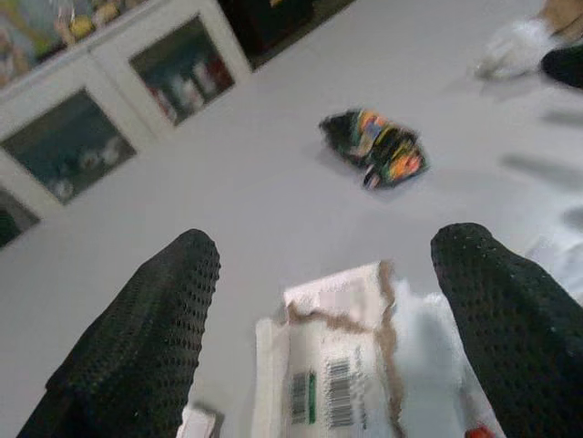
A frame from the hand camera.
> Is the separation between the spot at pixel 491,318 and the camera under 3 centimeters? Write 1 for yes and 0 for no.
0
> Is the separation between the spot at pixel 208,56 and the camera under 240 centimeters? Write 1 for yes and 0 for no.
1
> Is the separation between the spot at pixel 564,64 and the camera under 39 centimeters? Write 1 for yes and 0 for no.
1
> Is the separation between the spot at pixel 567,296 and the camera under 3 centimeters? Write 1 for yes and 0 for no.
0
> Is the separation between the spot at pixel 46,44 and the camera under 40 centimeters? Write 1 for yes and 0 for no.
0
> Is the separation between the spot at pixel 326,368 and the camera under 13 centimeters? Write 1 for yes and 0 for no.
0
